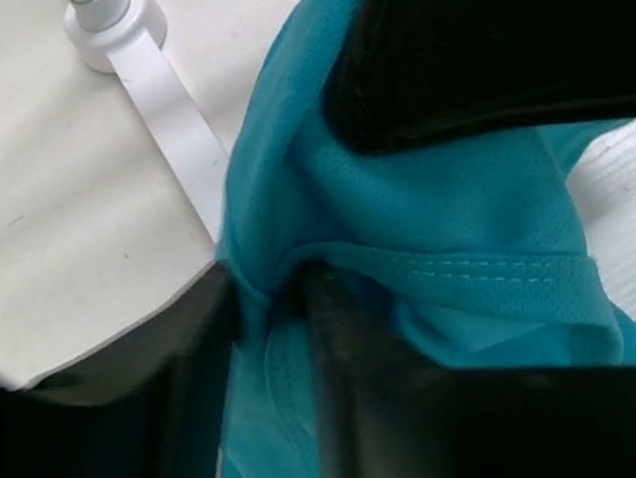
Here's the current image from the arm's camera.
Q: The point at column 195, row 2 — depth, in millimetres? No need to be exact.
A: 359 mm
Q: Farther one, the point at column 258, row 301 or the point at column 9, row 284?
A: The point at column 9, row 284
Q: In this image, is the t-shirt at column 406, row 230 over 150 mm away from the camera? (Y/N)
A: N
